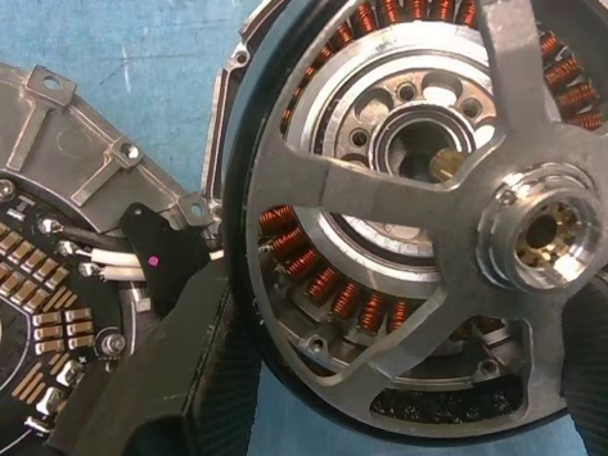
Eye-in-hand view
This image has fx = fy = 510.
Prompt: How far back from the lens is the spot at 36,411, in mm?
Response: Roughly 85 mm

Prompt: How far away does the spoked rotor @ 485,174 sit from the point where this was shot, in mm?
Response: Roughly 71 mm

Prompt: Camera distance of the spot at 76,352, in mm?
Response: Roughly 86 mm

